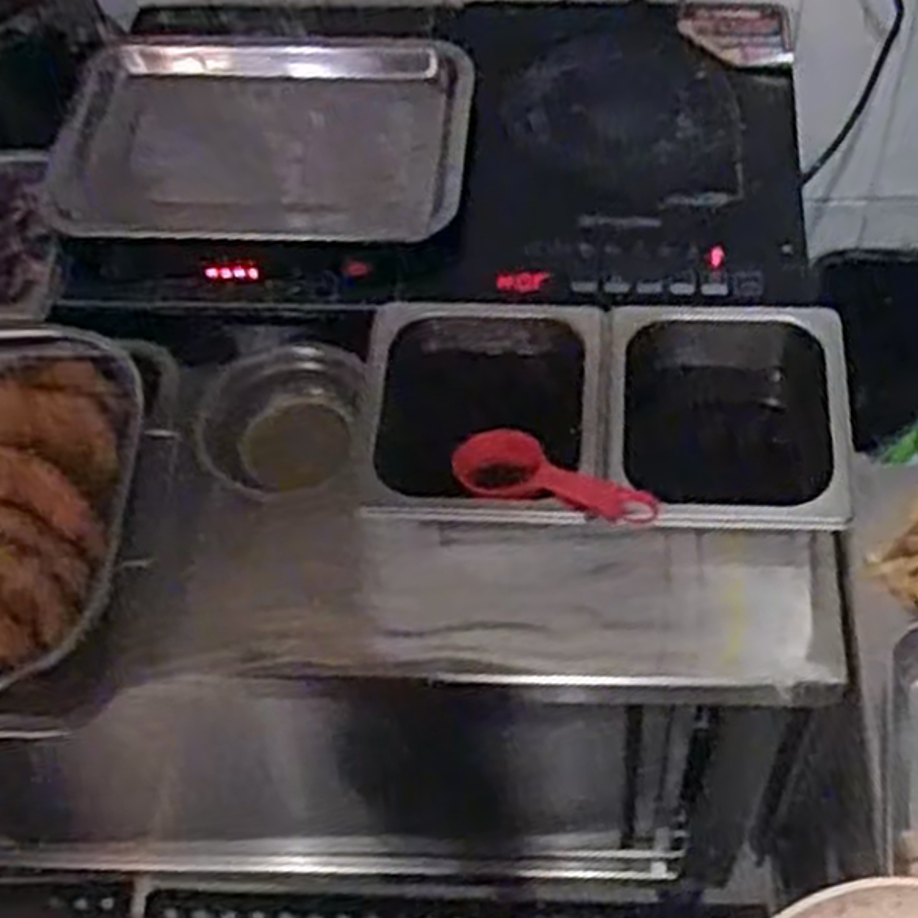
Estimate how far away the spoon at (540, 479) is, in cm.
81.0
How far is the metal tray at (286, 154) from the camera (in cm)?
97.1
